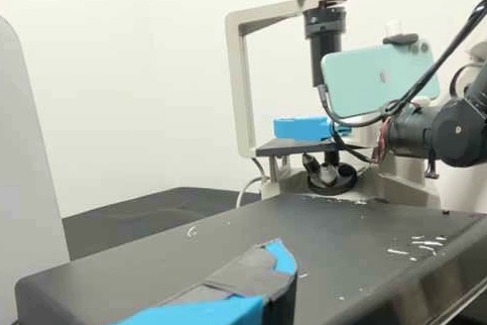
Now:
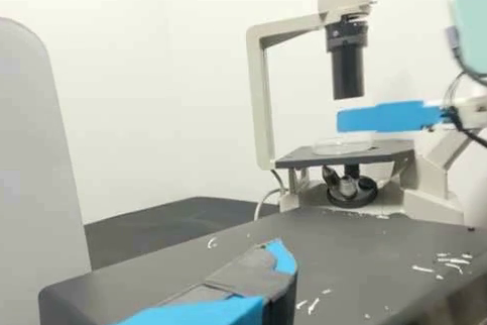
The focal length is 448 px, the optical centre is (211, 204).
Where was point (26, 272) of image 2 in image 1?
[2, 263]
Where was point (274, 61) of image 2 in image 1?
[254, 47]
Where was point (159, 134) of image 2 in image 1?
[140, 124]
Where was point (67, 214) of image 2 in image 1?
[43, 204]
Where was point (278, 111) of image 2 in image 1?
[259, 99]
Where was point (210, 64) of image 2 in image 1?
[190, 52]
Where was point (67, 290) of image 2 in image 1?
[44, 281]
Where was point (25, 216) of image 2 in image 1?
[0, 207]
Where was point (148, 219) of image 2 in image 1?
[130, 210]
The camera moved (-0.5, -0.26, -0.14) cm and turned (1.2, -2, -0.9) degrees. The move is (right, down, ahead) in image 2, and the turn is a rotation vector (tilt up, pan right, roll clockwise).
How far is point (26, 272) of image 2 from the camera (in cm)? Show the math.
Same point in image 1: (2, 263)
Lens distortion: small
Without the rotation = (2, 263) rotated by (-1.2, 2, 0.9) degrees = (19, 268)
Shift in x = 19 - 26 = -7 px, too small to triangulate
Estimated depth: about 39.9 cm
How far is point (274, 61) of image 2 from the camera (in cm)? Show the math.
Same point in image 1: (254, 47)
Lens distortion: small
Without the rotation = (254, 47) rotated by (-1.2, 2, 0.9) degrees = (272, 58)
Shift in y = 58 - 61 = -3 px, too small to triangulate
Estimated depth: about 105.8 cm
